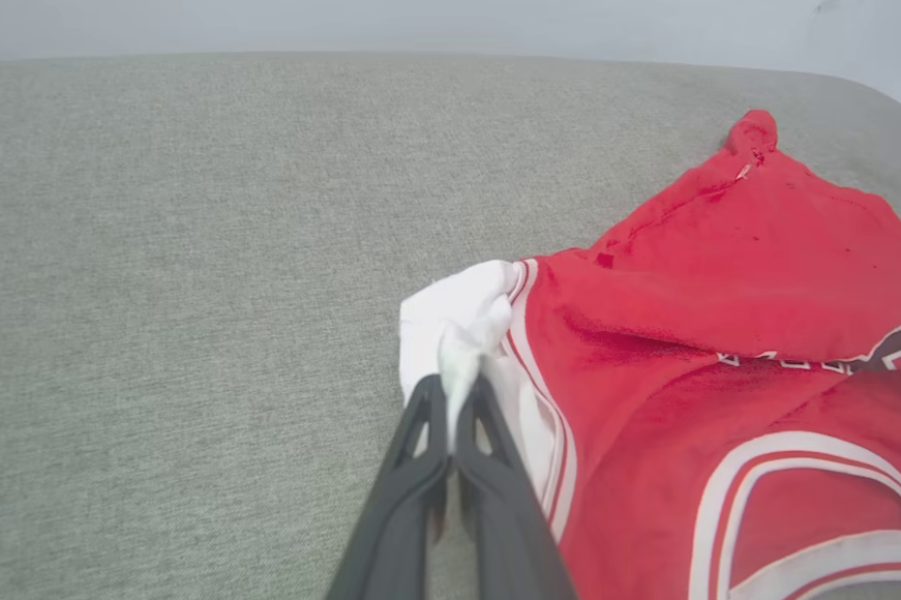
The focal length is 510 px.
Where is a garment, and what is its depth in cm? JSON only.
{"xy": [776, 376], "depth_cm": 24.3}
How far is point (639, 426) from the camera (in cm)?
21.9
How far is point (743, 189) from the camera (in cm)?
32.9
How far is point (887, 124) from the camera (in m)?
0.477
